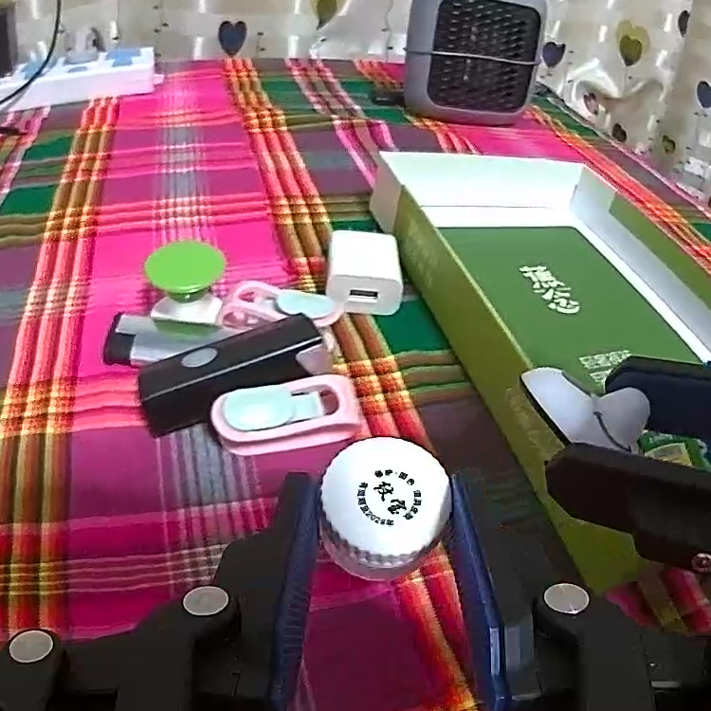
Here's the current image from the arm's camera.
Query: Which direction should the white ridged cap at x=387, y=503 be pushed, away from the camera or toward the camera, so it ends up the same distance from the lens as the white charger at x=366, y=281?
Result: away from the camera
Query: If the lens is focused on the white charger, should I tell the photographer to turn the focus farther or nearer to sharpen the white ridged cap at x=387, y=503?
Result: nearer
